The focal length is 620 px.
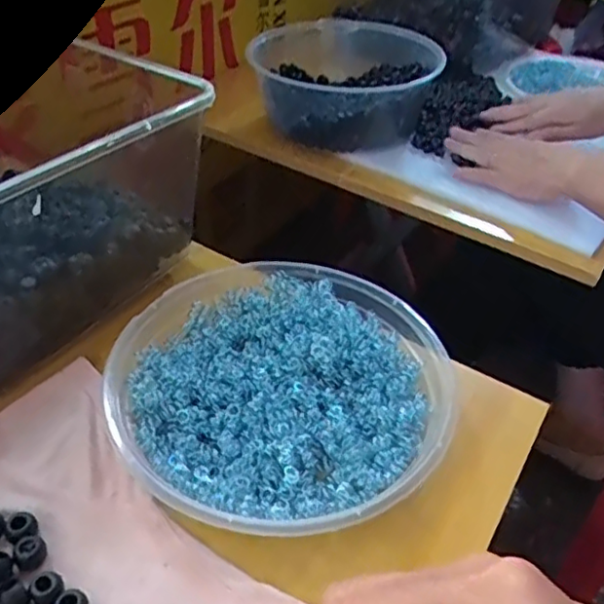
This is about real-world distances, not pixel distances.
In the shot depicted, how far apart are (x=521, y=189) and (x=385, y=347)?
13.71 inches

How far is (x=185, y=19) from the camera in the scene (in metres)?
0.804

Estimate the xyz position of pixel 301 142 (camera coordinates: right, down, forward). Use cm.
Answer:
(-0.1, -18.8, 72.8)

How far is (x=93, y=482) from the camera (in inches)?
13.50

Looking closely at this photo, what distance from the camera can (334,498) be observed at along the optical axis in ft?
1.097

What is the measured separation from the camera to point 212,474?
1.094ft

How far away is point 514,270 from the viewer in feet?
2.214

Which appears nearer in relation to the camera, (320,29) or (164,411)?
(164,411)

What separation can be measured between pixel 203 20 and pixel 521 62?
0.475m

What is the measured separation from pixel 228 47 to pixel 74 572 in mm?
765

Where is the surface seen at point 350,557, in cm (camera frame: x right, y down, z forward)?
(2.6, 13.6, 32.9)

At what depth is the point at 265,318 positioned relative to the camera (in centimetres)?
42.6

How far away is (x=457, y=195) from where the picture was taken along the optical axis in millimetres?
692

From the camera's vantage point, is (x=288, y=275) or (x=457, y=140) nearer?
(x=288, y=275)

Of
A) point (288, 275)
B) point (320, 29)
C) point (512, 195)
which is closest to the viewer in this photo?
point (288, 275)

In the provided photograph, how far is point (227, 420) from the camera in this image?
36.4cm

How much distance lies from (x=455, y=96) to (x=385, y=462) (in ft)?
2.073

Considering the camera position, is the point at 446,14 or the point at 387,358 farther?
the point at 446,14

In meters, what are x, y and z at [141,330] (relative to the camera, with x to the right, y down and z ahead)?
(-0.102, 0.018, 0.395)

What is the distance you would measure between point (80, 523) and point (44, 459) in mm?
49

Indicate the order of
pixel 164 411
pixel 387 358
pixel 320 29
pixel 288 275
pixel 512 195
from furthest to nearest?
1. pixel 320 29
2. pixel 512 195
3. pixel 288 275
4. pixel 387 358
5. pixel 164 411

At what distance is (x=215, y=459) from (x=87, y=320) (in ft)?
0.494

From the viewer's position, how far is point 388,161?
2.360 feet
